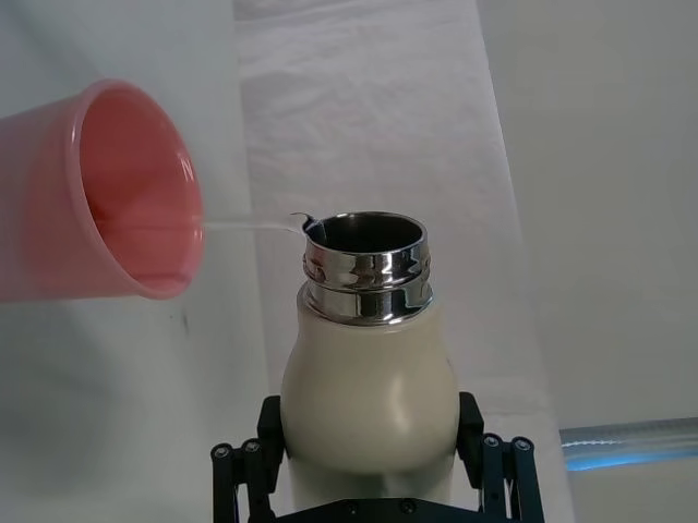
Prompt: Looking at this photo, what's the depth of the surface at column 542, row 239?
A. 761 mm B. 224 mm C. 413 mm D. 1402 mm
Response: A

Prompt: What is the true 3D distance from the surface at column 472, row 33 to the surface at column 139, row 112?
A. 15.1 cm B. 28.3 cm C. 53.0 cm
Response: C

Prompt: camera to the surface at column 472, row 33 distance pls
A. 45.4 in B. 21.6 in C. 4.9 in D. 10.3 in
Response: B

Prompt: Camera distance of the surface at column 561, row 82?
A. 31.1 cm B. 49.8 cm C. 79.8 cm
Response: C

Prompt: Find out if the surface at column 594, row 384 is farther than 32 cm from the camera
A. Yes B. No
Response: A

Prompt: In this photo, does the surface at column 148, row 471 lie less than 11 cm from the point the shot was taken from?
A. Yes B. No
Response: B

